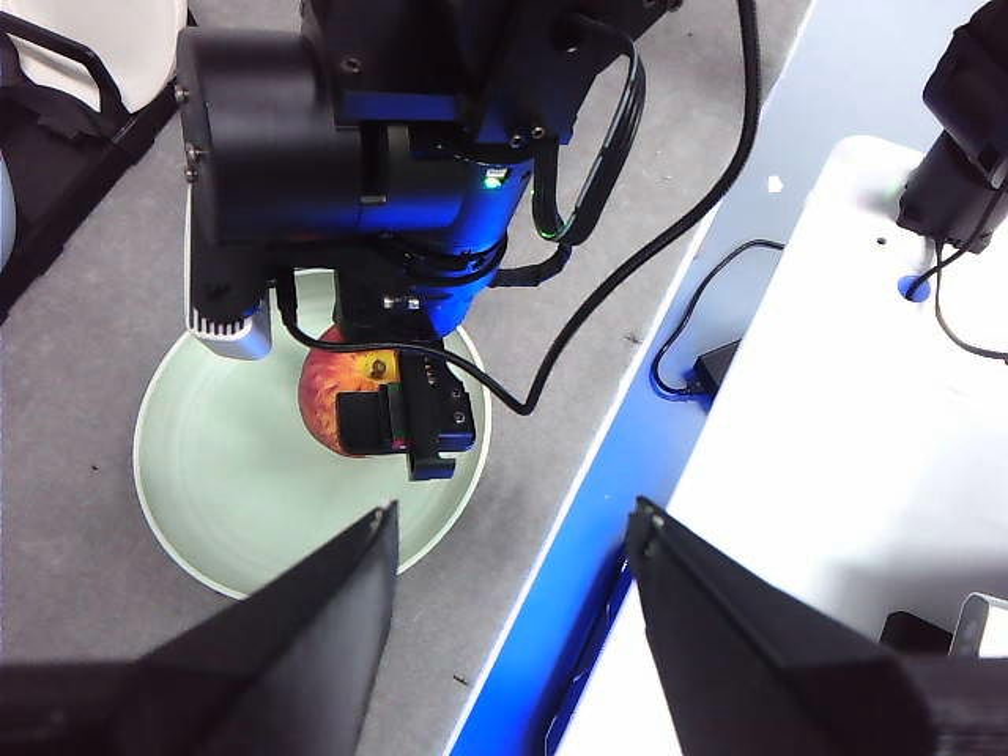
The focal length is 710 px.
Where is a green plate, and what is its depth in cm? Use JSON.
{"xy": [243, 495], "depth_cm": 41.0}
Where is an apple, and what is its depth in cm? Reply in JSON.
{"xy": [331, 374], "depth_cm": 35.7}
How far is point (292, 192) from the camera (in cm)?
20.9
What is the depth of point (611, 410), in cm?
43.2
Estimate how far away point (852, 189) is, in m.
0.48
